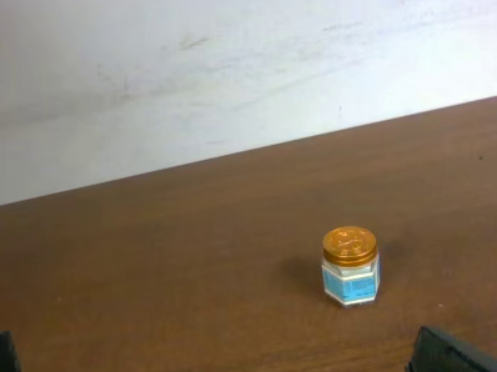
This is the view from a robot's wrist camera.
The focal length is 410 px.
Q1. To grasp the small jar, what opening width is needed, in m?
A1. The width across the small jar works out to 0.041 meters.

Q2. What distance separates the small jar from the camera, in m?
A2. In camera coordinates, the small jar has a depth of 0.302 meters.

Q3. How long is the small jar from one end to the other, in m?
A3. Tip to tip, the small jar measures about 0.061 meters.

